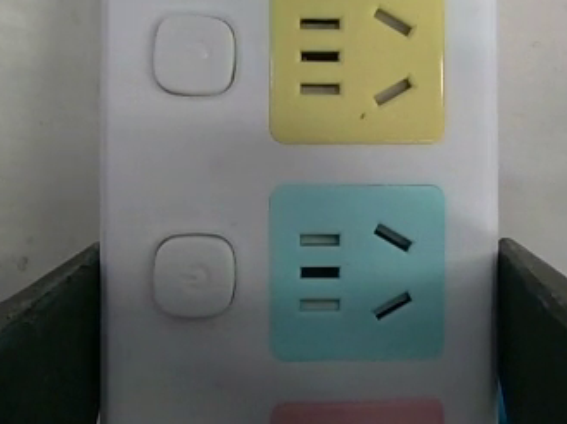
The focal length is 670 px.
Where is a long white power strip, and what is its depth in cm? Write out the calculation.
Position in the image: (302, 364)
Edges: (104, 141), (495, 141)
Size in pixels = 495 - 104 = 391 px
Actual size: about 7.4 cm
Distance from the camera = focal length * actual size / size in pixels = 670 * 7.4 / 391 = 12.7 cm
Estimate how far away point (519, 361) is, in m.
0.125
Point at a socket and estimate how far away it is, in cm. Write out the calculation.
Position in the image: (359, 37)
Edges: (271, 56), (443, 56)
Size in pixels = 443 - 271 = 172 px
Actual size: about 3.3 cm
Distance from the camera = focal length * actual size / size in pixels = 670 * 3.3 / 172 = 12.9 cm
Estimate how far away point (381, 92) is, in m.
0.127
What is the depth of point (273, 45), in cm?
12.7
